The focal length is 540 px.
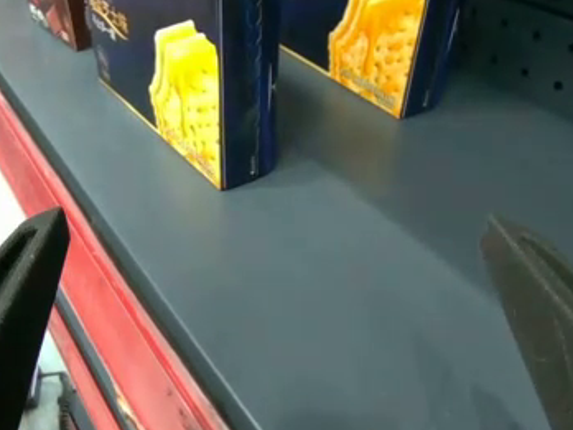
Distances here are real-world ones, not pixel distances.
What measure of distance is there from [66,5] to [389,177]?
28.7cm

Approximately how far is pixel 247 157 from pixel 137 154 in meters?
0.075

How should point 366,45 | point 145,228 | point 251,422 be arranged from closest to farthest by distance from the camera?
point 251,422, point 145,228, point 366,45

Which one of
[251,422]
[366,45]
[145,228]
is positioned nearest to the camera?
[251,422]

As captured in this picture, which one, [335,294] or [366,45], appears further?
[366,45]

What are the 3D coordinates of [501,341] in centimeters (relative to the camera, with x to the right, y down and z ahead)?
(9.2, 5.5, 24.0)

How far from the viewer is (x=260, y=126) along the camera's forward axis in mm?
301

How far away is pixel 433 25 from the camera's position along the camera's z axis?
35.3 cm

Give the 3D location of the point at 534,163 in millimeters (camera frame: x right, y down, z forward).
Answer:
(148, -30, 340)

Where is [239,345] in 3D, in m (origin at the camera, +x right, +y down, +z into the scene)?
(-0.021, 0.057, 0.234)

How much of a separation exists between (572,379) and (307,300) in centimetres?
16.4

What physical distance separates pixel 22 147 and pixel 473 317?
0.979ft

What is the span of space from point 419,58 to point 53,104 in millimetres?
250

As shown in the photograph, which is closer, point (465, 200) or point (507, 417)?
point (507, 417)

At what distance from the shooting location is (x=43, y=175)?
0.331m

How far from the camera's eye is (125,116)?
36.2cm

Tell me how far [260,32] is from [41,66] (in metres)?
0.228

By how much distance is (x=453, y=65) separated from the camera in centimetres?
43.6

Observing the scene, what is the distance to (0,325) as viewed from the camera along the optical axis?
3.24 inches

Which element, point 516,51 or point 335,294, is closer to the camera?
point 335,294

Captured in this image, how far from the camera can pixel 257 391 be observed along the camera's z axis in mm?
218

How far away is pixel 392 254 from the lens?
277mm

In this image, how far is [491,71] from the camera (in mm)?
417
